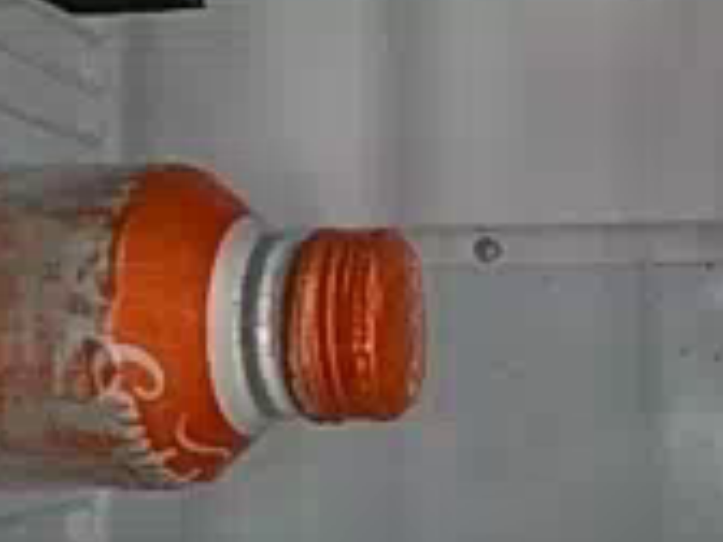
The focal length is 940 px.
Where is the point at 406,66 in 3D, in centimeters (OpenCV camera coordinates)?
(1.7, -7.0, 32.8)

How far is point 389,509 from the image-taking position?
329 mm

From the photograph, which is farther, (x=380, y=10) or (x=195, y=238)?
(x=380, y=10)

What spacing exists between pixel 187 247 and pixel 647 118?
186mm

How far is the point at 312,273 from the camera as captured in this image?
0.565 feet

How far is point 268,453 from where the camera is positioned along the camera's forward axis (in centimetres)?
34.2

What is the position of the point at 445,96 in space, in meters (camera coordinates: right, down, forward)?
(0.029, -0.060, 0.323)

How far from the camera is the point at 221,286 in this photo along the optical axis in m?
0.172

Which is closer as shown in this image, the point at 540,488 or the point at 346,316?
the point at 346,316

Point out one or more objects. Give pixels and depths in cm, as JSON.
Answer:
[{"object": "cap", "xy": [363, 324], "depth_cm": 16.8}]

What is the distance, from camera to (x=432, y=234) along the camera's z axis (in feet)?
1.070

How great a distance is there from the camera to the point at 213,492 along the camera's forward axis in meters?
0.345

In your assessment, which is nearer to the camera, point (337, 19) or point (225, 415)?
point (225, 415)

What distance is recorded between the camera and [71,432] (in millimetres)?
172

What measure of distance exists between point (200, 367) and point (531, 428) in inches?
6.88

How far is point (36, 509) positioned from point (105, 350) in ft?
0.610

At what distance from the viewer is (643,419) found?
307 mm
